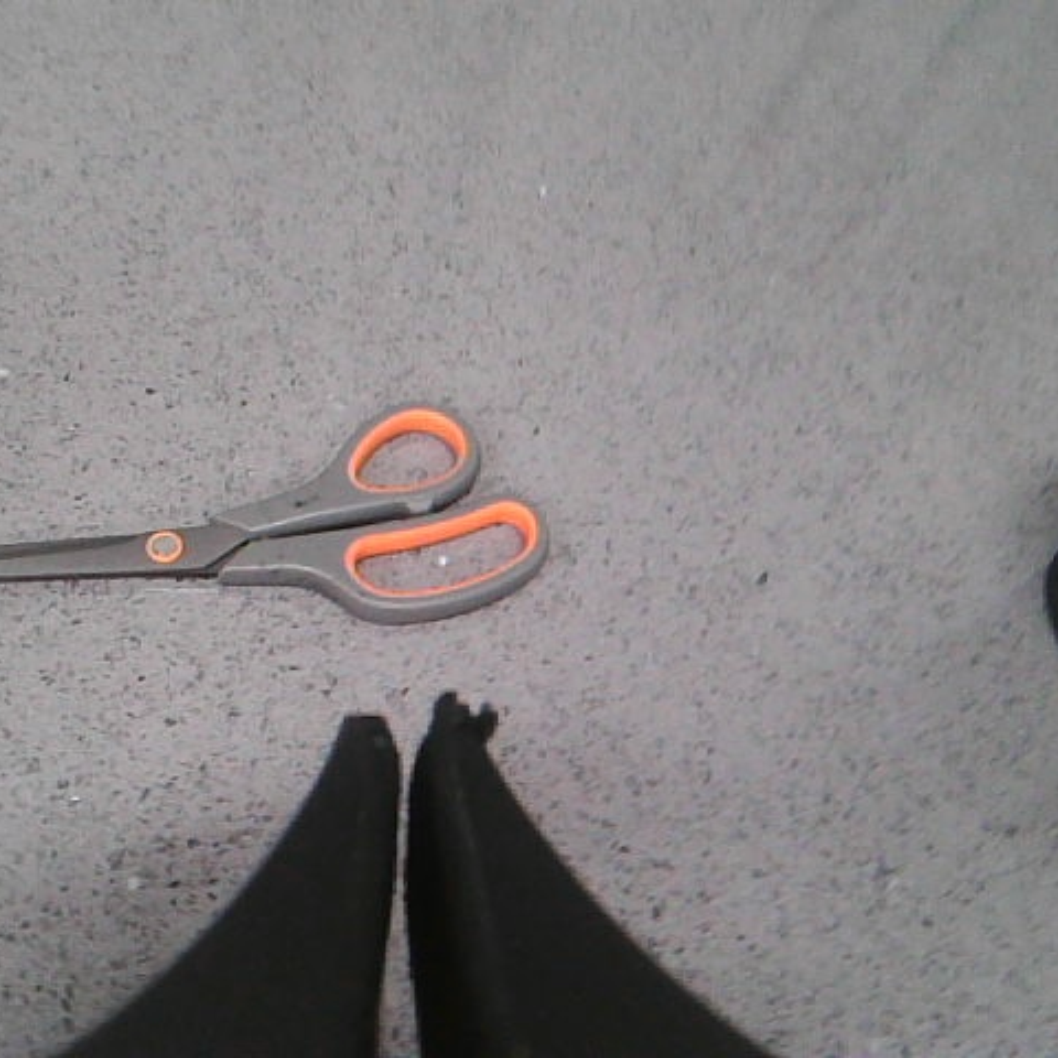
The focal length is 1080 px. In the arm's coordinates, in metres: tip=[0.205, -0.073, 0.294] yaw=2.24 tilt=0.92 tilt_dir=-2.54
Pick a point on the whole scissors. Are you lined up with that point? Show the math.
Whole scissors: at (309, 538)
Where the gripper would land if it went straight down: (312, 1007)
Gap right in the picture ≈ -0.010 m
Gap up in the picture ≈ 0.131 m
Picture right, in the arm's axes = (cos(yaw), sin(yaw)) = (cos(2.24), sin(2.24)) = (-0.620, 0.784)
Picture up, in the arm's axes = (-sin(yaw), cos(yaw)) = (-0.784, -0.620)
Move = gap right × picture right + gap up × picture up = -0.010 × (-0.620, 0.784) + 0.131 × (-0.784, -0.620) = (-0.097, -0.089) m
Target = tip + move = (0.205, -0.073) + (-0.097, -0.089) = (0.108, -0.162) m
Distance to move = √((-0.097)² + (-0.089)²) = 0.132 m
Lined up (within 0.02 m)? 0.132 ≥ 0.02, so no
